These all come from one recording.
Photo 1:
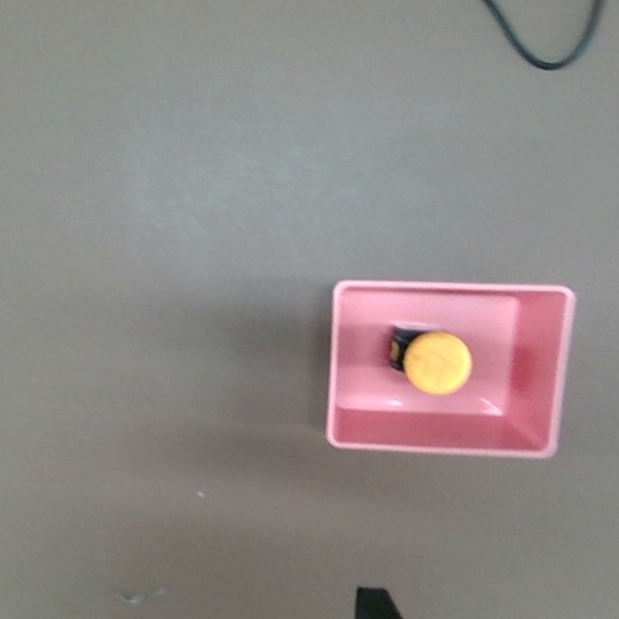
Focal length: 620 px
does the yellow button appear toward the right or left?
right
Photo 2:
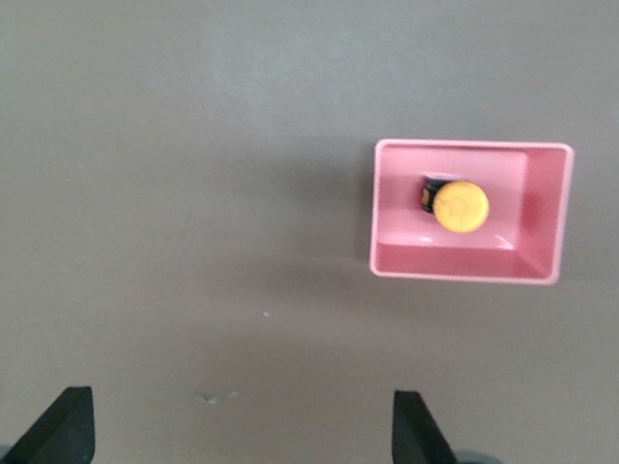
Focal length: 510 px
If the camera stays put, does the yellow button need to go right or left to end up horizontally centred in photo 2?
left
